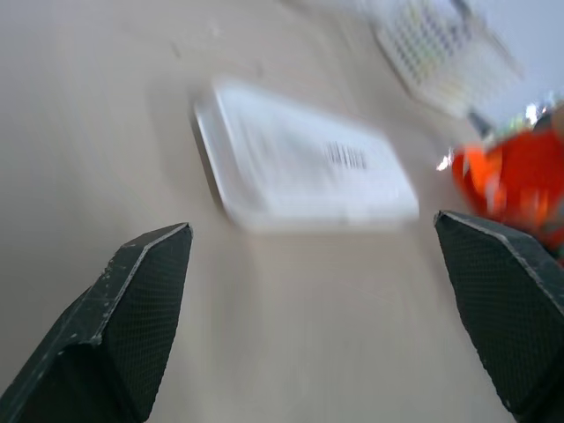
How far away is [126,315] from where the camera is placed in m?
0.063

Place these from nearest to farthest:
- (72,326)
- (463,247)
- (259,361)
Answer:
(72,326), (463,247), (259,361)

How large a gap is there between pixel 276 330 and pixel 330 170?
101mm

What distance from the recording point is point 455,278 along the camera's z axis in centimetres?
9.2

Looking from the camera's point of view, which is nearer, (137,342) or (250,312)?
(137,342)

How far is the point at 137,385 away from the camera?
66 mm

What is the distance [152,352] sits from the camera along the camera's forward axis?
72mm

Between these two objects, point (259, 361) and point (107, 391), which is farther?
point (259, 361)

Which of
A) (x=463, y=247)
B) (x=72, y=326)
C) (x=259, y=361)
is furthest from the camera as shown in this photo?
(x=259, y=361)

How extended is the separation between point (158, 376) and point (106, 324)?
0.024 meters

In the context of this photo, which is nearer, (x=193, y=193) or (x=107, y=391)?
(x=107, y=391)

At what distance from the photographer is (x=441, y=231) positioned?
0.325 feet

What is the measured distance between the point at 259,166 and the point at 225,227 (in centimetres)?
3.4

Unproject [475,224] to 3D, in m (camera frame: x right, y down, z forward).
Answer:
(0.046, 0.003, 0.082)

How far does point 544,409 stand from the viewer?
0.062m

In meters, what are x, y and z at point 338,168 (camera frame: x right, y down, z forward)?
(0.036, -0.028, 0.220)

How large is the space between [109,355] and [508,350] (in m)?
0.075

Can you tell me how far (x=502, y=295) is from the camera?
70 millimetres

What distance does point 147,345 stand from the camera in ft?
0.231

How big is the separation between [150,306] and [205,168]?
0.122 meters

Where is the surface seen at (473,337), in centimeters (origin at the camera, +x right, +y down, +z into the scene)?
(4.6, 3.0, 8.3)

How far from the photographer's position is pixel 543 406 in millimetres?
62
